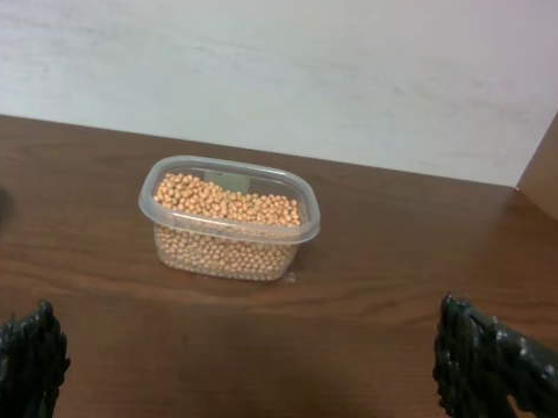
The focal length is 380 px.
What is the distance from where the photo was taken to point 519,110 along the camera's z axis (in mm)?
680

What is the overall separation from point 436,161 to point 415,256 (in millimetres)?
305

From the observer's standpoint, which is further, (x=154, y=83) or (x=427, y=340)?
(x=154, y=83)

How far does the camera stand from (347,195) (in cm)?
56.4

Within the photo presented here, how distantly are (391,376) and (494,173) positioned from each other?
1.884ft

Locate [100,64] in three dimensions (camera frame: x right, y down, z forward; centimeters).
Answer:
(-25.8, -21.0, 52.0)

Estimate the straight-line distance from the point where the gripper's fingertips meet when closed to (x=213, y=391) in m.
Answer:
0.19

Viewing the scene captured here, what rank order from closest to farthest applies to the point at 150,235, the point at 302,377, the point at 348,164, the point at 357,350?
the point at 302,377 → the point at 357,350 → the point at 150,235 → the point at 348,164

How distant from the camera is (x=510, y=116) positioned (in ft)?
2.24

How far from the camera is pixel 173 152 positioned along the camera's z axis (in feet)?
1.81

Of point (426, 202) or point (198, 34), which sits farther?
point (426, 202)

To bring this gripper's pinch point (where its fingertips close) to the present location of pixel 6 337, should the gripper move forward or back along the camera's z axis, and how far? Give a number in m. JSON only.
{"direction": "back", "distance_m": 0.020}

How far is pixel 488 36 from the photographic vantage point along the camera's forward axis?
604 millimetres

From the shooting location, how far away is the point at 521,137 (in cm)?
70.9

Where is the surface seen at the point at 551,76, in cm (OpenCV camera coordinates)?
(44.3, -21.8, 65.6)

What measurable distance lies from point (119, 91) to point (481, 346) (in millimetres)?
580

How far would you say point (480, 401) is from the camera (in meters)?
0.08

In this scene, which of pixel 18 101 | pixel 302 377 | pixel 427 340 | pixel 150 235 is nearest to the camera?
pixel 302 377

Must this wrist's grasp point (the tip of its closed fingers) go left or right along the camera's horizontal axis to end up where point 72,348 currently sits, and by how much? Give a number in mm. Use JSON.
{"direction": "left", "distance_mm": 137}

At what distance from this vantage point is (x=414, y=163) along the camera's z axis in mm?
698

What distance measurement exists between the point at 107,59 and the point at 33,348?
0.54m

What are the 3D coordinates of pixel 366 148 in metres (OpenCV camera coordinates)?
(0.149, -0.105, 0.666)

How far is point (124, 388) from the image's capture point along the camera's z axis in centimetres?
23.9

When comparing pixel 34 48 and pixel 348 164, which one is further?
pixel 348 164

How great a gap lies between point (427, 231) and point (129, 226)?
14.95 inches

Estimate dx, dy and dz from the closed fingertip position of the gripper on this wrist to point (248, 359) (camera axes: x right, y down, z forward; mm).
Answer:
(-14, 78, 187)

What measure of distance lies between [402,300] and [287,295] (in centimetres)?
11.8
